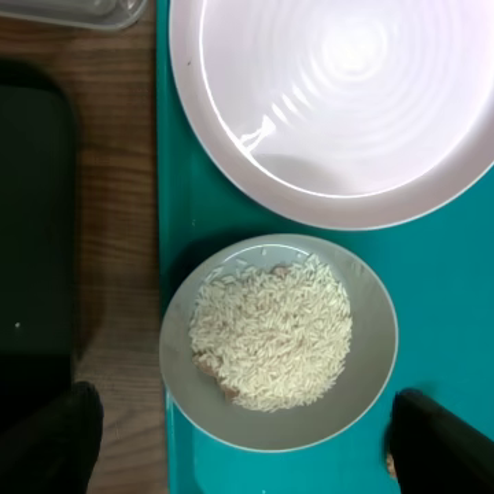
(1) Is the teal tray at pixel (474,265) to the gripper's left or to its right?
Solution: right
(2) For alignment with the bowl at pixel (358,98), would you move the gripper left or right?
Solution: right
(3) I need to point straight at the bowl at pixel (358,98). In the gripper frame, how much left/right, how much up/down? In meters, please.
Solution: right 0.059; up 0.040
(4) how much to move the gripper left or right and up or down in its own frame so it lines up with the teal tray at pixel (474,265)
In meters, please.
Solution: right 0.139; down 0.057
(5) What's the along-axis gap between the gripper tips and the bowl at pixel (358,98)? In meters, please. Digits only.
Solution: 0.175
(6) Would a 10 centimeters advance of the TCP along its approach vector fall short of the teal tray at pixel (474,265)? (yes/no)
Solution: yes
